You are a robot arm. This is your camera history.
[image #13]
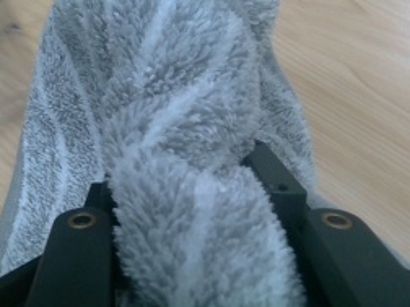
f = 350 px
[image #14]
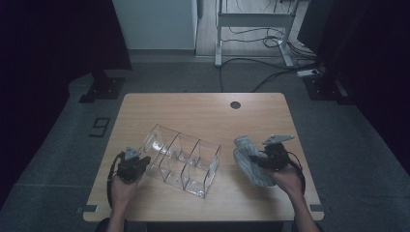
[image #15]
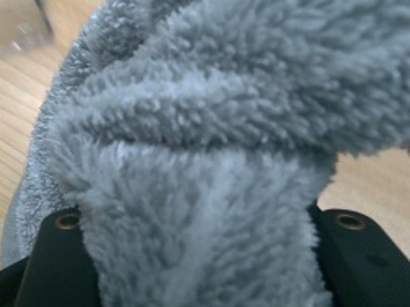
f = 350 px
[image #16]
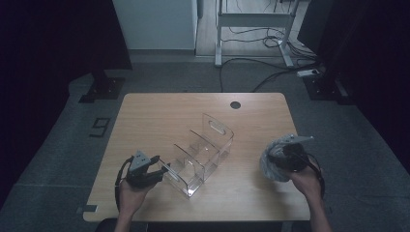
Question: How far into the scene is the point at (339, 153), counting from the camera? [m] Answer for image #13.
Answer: 0.208

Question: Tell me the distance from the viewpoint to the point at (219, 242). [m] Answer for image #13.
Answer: 0.068

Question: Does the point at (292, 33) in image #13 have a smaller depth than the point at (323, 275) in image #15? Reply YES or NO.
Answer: NO

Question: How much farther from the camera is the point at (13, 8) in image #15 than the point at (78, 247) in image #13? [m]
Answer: 0.175

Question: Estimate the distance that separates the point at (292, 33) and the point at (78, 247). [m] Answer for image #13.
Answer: 0.223

